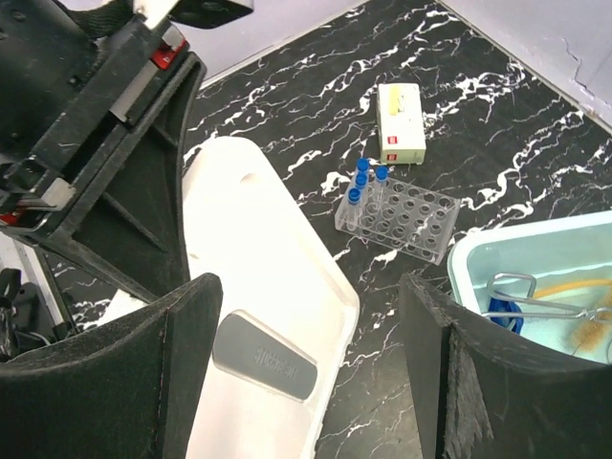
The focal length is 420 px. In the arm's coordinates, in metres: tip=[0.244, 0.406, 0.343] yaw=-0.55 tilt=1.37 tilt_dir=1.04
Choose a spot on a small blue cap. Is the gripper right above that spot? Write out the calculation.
Small blue cap: at (354, 193)
Spot straight below the gripper: (342, 397)
Gap right in the picture: about 0.021 m
Gap up in the picture: about 0.193 m
Picture right, in the arm's axes = (cos(yaw), sin(yaw)) = (cos(-0.55), sin(-0.55)) = (0.853, -0.523)
Picture up, in the arm's axes = (-sin(yaw), cos(yaw)) = (0.523, 0.853)
Move = gap right * picture right + gap up * picture up = 0.021 * (0.853, -0.523) + 0.193 * (0.523, 0.853) = (0.119, 0.154) m
New position = tip + move = (0.244, 0.406) + (0.119, 0.154) = (0.363, 0.560) m
Length of the move = sqrt(0.119^2 + 0.154^2) = 0.195 m
Lined up (within 0.02 m)? 0.195 >= 0.02, so no
